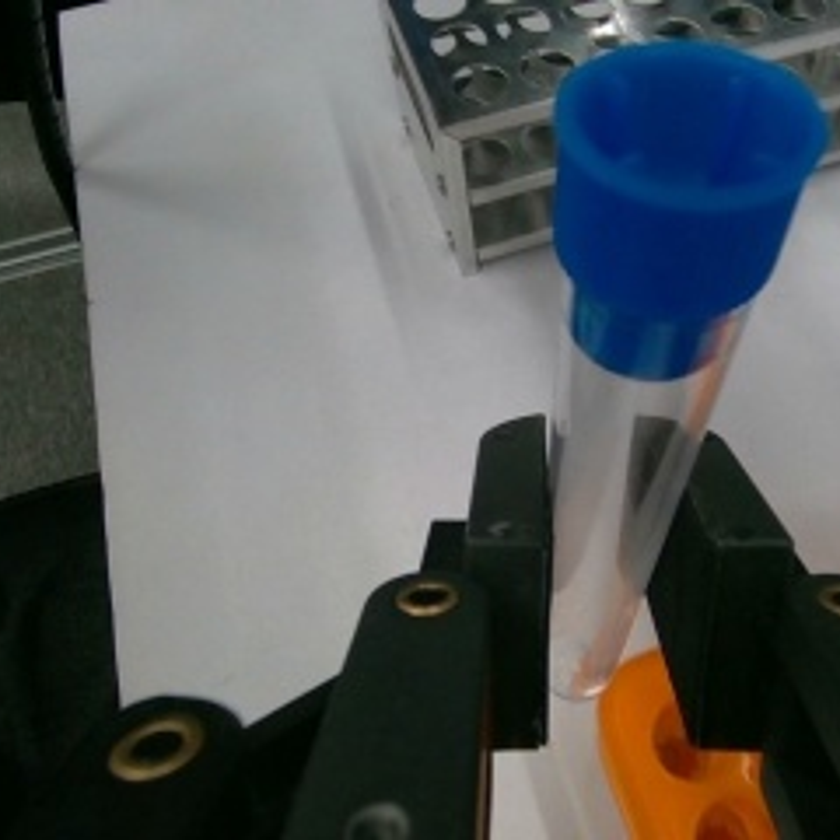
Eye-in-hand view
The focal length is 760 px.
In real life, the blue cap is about 0.9 in long.
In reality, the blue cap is 0.6 in wide.
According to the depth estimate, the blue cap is 2.0 in from the camera.
